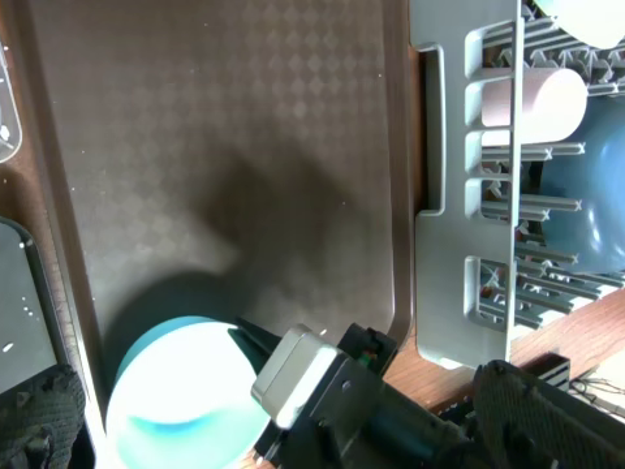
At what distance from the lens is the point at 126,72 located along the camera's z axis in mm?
270

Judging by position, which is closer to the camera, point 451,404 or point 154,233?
point 154,233

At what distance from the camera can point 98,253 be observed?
10.89 inches

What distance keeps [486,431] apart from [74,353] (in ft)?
0.893

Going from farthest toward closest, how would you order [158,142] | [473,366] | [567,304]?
[567,304]
[473,366]
[158,142]

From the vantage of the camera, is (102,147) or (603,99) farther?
(603,99)

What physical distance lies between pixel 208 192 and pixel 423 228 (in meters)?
0.220

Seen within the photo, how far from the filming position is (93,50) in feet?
0.843

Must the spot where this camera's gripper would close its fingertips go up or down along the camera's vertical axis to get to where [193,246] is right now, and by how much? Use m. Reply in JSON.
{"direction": "up", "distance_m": 0.025}

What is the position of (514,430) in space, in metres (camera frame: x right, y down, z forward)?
(0.037, 0.036, 0.081)

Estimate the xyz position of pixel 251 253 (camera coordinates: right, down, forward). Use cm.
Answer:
(-5.0, 1.5, 34.2)

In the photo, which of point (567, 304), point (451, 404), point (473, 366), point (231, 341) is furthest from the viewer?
point (451, 404)

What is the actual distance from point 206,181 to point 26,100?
124mm

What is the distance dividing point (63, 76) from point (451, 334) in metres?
0.393

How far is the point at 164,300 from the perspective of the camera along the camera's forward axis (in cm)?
30.7

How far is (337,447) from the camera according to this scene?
8.13 inches

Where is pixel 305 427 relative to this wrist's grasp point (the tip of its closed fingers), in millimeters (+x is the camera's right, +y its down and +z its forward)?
(6, 58, 106)

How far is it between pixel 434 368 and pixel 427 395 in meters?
0.033

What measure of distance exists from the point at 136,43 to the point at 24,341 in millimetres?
210

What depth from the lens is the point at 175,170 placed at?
297 mm

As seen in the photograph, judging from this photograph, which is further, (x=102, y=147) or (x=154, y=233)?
(x=154, y=233)

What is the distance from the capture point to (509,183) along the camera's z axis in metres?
0.355

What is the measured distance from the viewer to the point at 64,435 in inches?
3.43

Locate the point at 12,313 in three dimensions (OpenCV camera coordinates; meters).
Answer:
(-0.192, 0.050, 0.252)

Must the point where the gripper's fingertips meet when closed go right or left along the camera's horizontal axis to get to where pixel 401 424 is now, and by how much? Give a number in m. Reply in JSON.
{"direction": "right", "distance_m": 0.058}

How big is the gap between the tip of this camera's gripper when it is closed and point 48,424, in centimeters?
4.7

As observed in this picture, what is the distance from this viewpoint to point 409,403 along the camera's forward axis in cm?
24.7
